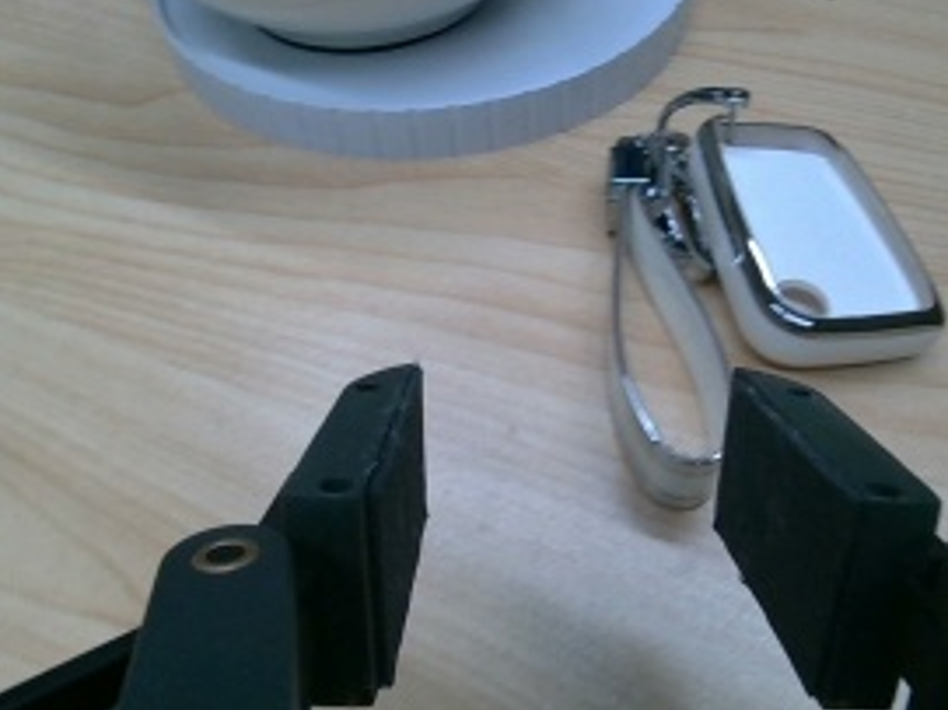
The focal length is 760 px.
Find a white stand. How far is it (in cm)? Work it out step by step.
Pixel: (561, 43)
Edge pixels: (183, 69), (659, 69)
Span in the image = 659 - 183 = 476 px
Physical span ≈ 13.4 cm
Distance = focal length × physical span / span in the image = 760 × 13.4 / 476 = 21.4 cm
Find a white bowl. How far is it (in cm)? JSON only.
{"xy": [337, 22], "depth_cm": 18.6}
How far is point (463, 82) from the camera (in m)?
0.198
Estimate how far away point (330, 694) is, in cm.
7.5
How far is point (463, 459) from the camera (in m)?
0.152
